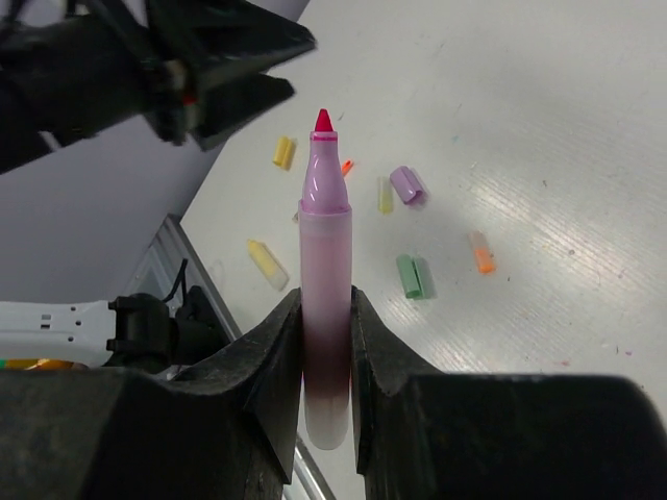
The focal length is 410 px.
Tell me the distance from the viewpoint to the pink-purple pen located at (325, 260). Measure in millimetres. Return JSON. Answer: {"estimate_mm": 111}
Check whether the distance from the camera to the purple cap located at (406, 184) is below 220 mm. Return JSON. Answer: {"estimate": false}
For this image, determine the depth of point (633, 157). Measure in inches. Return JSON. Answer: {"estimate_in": 12.2}
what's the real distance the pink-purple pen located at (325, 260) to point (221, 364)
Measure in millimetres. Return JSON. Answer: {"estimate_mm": 40}
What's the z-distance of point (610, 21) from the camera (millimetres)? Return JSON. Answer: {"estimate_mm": 345}
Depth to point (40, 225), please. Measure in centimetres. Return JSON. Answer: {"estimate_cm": 64.9}
